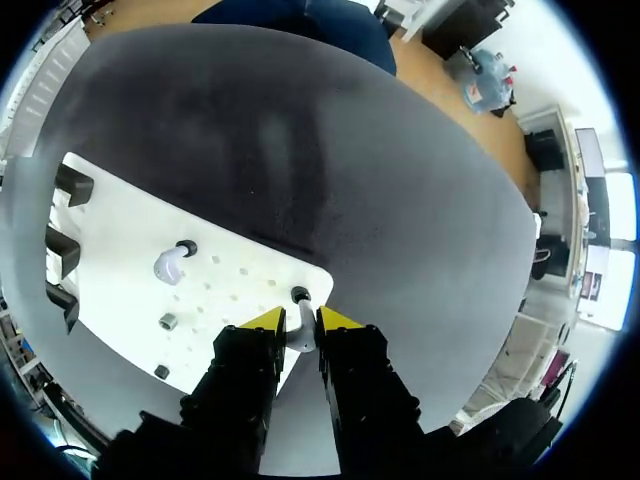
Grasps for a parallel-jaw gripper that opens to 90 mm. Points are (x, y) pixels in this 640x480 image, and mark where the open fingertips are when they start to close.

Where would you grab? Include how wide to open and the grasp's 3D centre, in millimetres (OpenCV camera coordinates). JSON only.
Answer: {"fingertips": [[159, 250], [207, 264]], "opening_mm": 37, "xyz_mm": [-80, 16, 117]}

